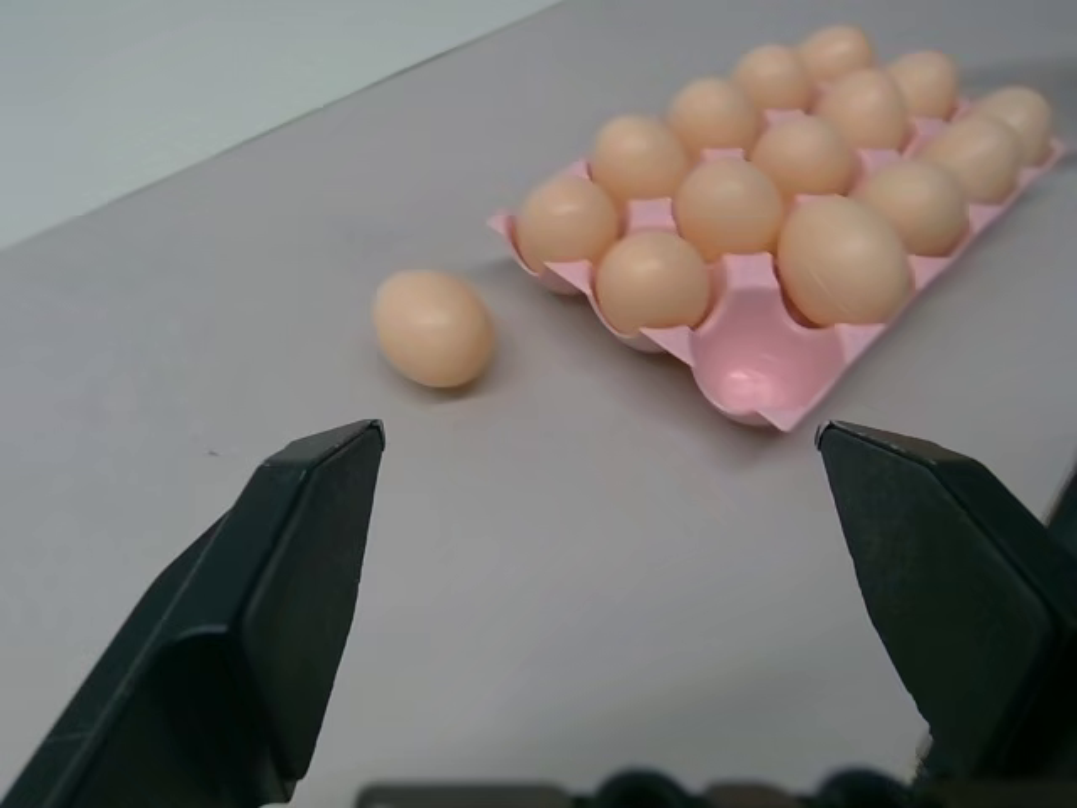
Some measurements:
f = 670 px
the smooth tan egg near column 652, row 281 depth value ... 21.4 centimeters
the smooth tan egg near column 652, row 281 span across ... 4.1 centimeters
